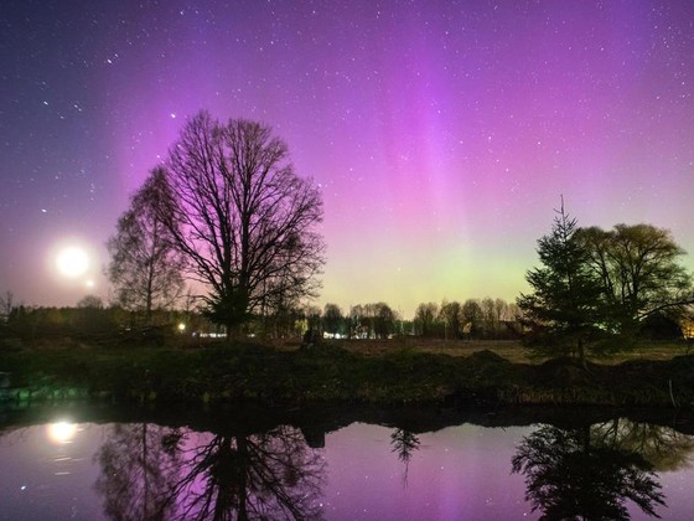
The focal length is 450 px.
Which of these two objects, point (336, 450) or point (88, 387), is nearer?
point (336, 450)

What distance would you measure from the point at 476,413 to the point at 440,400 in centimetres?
202

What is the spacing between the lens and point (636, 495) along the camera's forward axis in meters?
8.74

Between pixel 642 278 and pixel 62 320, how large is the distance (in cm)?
7660

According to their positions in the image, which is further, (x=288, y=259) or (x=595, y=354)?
(x=288, y=259)

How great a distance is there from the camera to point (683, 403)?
1750 cm

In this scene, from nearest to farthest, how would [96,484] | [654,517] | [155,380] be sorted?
1. [654,517]
2. [96,484]
3. [155,380]

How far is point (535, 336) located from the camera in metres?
20.3

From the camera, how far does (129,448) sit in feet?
43.1

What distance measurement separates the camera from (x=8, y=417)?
1764 cm

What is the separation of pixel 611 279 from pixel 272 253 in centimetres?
5287

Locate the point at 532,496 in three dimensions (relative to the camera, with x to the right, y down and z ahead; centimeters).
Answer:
(386, 490, 888)

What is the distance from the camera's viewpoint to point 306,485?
9.93 metres

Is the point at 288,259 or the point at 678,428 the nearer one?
the point at 678,428

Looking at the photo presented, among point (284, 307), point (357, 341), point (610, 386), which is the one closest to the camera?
point (610, 386)

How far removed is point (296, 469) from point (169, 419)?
312 inches

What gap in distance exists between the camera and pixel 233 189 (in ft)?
103

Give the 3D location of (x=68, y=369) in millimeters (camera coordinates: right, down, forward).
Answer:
(-13065, 5170, 22787)

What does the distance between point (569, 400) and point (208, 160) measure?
1023 inches

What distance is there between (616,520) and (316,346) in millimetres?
19803

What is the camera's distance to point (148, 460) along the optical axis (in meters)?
11.9

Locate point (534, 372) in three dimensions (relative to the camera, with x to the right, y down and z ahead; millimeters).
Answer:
(9001, 5358, 20400)

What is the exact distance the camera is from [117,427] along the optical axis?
15.8 meters
